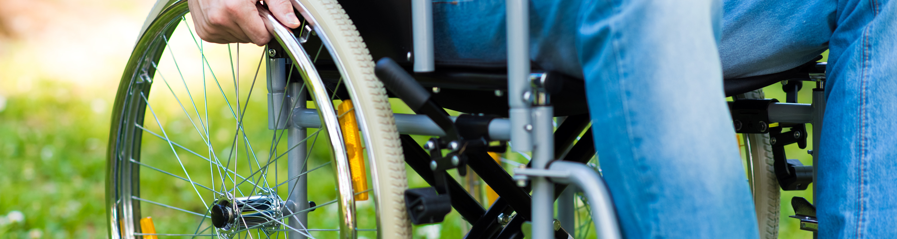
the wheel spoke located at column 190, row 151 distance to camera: 130.5 centimetres
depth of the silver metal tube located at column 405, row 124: 105.1 centimetres
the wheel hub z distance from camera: 114.7 centimetres
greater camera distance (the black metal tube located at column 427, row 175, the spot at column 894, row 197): the black metal tube located at column 427, row 175
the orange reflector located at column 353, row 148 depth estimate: 99.1 centimetres
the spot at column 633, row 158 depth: 78.5 centimetres
